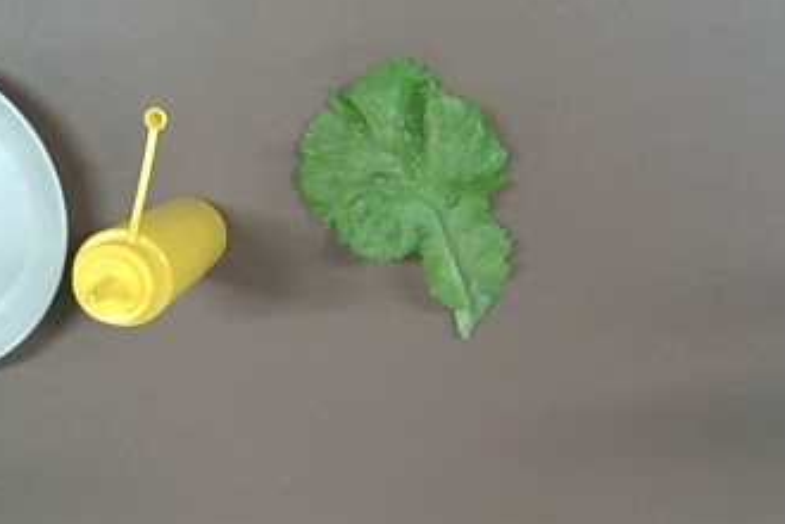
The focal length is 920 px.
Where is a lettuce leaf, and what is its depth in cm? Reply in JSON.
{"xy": [400, 160], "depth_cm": 55.0}
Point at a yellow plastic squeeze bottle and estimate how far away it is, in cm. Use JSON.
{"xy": [132, 267], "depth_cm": 42.5}
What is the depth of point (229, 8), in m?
0.54
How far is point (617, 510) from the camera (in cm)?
62.1
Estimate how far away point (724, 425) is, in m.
0.61
